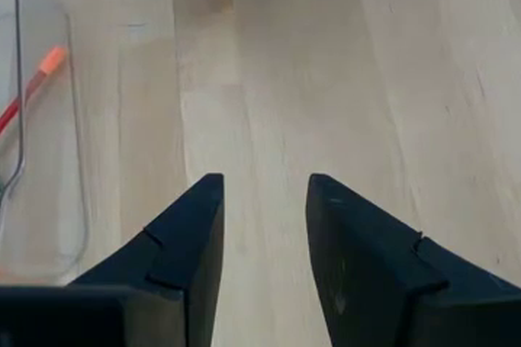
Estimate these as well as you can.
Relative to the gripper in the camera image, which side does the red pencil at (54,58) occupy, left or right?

Left.

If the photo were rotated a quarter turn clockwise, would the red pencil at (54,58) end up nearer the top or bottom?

Top.

